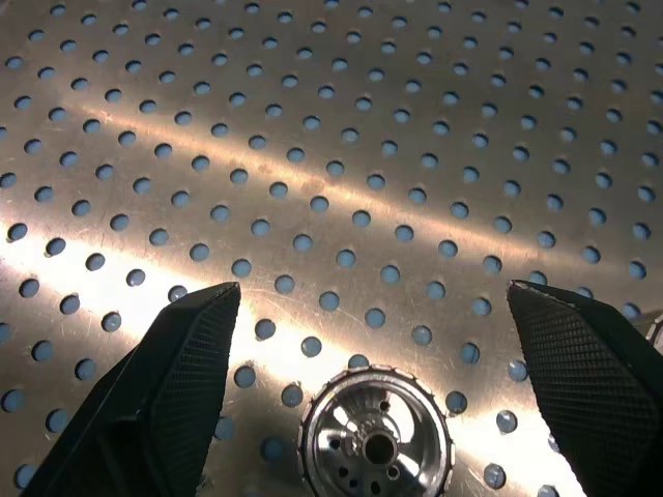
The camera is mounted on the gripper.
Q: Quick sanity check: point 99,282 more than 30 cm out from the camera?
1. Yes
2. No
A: 2. No
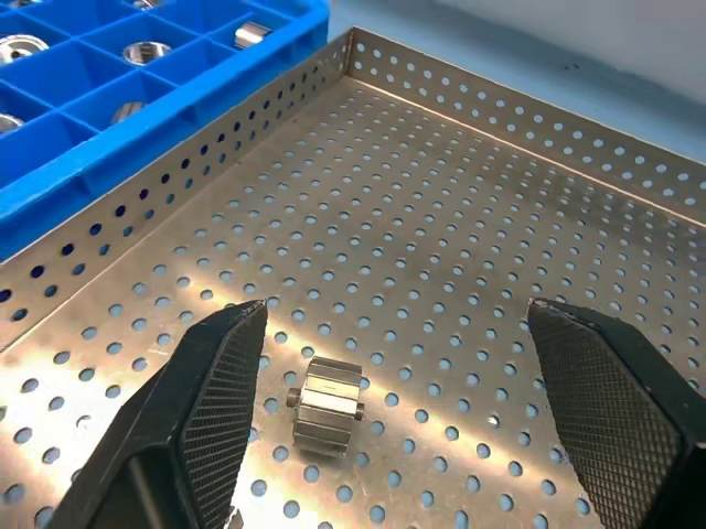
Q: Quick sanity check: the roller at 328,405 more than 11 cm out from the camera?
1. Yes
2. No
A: 1. Yes
